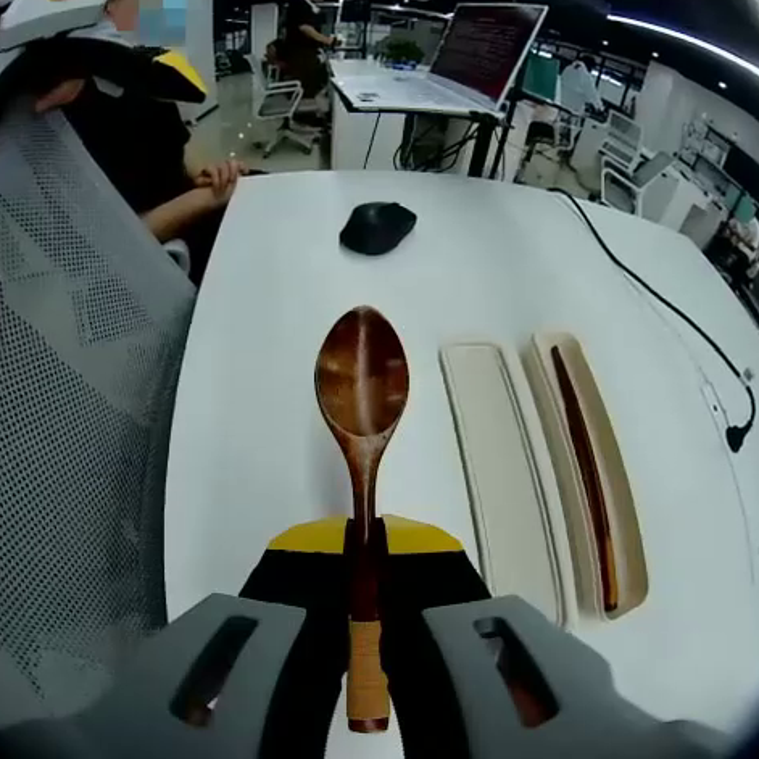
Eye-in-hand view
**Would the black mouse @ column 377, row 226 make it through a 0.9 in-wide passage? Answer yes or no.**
No

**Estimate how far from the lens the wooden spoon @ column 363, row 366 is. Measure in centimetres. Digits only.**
14.5

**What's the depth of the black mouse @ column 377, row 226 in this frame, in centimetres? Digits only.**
33.2

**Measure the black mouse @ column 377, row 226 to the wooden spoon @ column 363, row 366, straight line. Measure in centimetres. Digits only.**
23.6

